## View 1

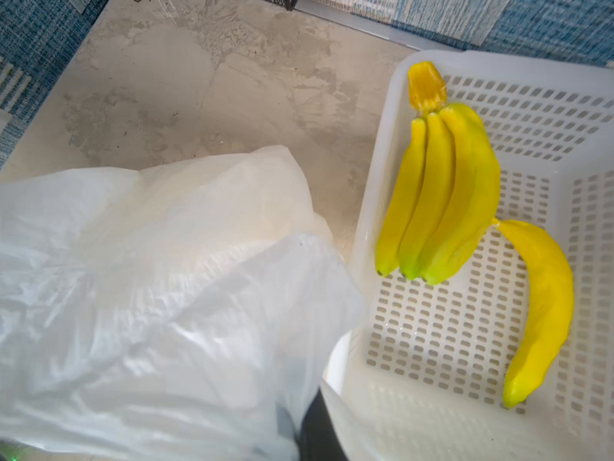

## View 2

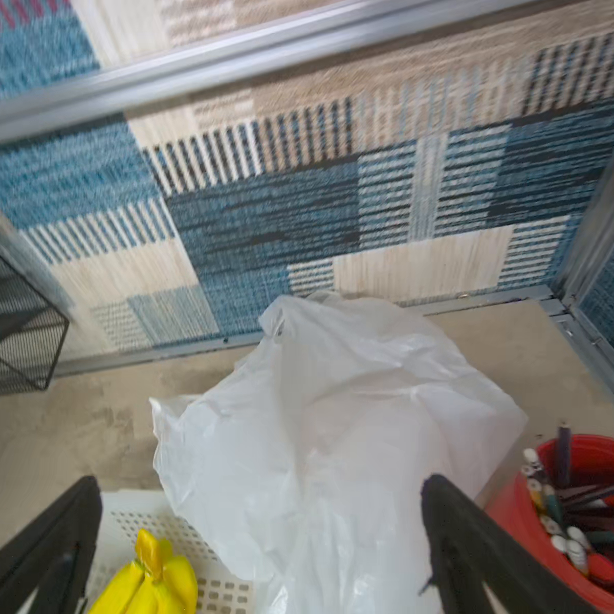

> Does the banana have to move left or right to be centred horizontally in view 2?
right
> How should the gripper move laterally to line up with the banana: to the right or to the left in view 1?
right
